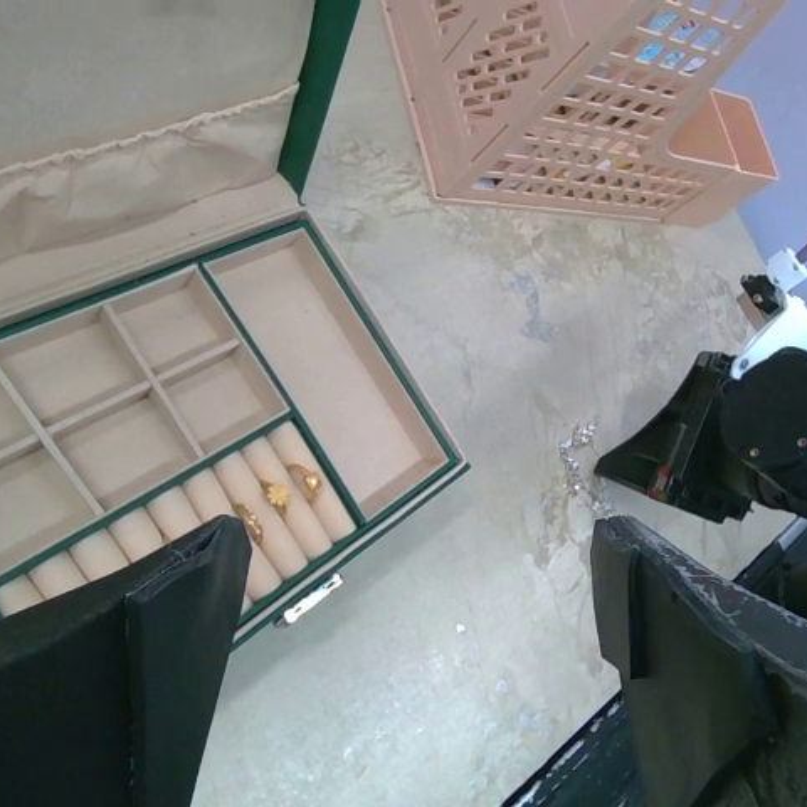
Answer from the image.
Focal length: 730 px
Compared with the jaws, is the box at x=71, y=335 on the left or the right? left
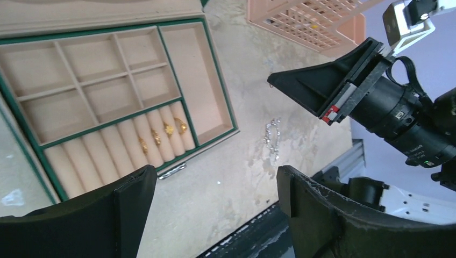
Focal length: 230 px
Compared with the jaws, is the box lid at x=40, y=16 on the left or the right? left
